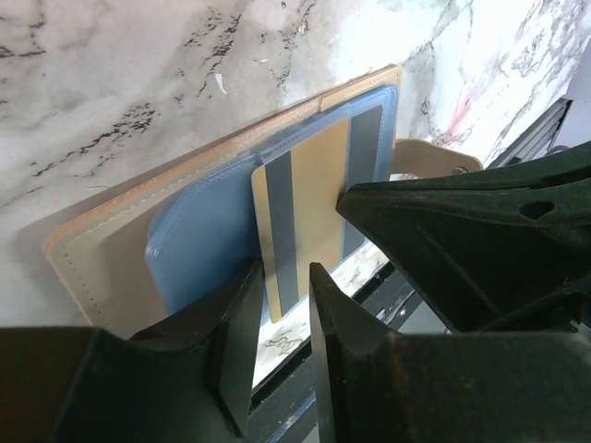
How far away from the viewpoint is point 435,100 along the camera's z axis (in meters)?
0.219

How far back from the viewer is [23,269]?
0.087 meters

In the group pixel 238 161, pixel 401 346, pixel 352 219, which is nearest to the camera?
pixel 401 346

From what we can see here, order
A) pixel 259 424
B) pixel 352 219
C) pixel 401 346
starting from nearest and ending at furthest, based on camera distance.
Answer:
pixel 401 346
pixel 352 219
pixel 259 424

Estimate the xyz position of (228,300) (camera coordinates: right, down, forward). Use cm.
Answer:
(-1.9, 2.0, 9.9)

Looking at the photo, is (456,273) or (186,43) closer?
(186,43)

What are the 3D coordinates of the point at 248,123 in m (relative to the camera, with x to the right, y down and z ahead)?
(-0.016, -0.034, 0.120)

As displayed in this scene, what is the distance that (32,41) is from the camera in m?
0.070

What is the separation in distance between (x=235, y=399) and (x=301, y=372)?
17.7 centimetres

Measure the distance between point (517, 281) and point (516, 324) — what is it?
0.016 meters

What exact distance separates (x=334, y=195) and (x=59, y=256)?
0.363ft

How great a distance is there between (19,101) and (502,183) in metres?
0.144

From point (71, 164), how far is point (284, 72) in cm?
7.1

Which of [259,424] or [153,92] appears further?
[259,424]

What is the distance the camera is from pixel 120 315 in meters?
0.110

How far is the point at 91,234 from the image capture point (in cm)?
9.3

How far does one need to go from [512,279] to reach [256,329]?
97mm

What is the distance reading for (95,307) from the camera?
4.04 inches

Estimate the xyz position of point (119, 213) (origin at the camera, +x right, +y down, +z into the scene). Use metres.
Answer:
(-0.048, -0.003, 0.096)

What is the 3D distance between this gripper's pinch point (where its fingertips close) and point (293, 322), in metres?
0.072

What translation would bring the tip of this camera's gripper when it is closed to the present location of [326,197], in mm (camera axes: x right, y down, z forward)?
(19, -31, 13)

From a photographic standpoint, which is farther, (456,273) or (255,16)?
(456,273)

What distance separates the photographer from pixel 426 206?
0.139 metres

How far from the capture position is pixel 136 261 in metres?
0.106

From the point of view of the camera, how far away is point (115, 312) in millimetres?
109

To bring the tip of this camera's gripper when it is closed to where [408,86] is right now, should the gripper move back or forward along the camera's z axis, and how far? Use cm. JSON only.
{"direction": "forward", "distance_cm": 3.8}

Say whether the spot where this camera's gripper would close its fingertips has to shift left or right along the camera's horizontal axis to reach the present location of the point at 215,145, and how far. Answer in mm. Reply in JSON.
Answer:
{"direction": "left", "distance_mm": 20}
